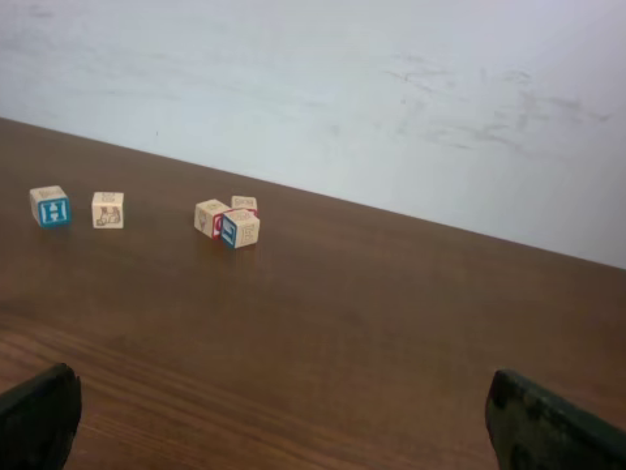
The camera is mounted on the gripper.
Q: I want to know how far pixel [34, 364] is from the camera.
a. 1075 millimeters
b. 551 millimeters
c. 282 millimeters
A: c
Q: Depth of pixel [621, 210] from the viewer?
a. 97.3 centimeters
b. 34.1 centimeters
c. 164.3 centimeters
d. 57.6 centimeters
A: d
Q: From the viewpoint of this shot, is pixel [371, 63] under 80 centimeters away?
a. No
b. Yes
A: b
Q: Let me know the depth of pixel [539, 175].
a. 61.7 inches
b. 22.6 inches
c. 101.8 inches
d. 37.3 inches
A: b
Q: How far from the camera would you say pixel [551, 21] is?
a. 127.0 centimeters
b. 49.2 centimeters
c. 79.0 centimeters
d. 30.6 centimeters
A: b
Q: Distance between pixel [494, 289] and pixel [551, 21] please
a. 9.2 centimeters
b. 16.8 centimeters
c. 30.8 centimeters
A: c
